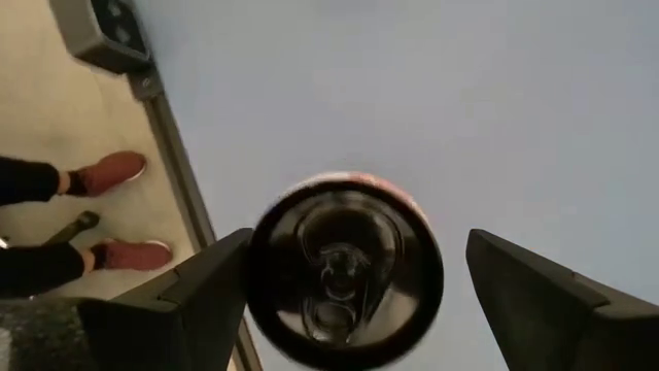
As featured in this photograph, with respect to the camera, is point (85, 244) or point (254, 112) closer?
point (254, 112)

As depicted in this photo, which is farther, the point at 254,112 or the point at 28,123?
the point at 28,123

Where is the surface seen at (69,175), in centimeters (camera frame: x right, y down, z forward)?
(-85.4, -3.8, 107.2)

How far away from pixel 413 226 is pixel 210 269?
5.3cm

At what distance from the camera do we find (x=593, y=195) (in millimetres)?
229

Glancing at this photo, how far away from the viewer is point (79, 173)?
108.9cm

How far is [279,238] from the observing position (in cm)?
9.5

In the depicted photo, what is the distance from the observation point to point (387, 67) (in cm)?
23.6

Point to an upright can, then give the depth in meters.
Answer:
(345,270), 0.092 meters

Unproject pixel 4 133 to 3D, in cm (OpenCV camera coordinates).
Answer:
(-117.4, -19.3, 118.4)

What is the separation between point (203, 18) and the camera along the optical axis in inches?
9.66

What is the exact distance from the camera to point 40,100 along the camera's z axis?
3.818ft

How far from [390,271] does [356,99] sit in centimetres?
17.0

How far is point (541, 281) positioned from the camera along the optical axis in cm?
7.3

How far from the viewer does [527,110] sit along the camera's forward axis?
0.754ft

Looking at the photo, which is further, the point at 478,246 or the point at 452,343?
the point at 452,343

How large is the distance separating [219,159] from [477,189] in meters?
0.189

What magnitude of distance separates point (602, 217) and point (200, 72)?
306 mm
